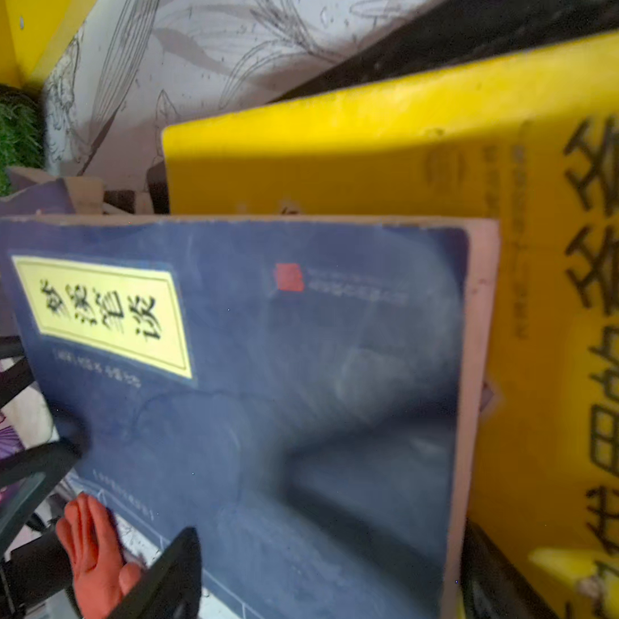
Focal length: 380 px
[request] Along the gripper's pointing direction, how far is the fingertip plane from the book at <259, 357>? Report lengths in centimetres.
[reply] Around 1.8cm.
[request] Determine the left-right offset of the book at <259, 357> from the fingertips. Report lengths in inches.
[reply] Left by 0.6in.
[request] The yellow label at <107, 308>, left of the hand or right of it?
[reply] Left.
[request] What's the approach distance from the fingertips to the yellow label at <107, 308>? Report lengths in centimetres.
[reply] Around 5.2cm.
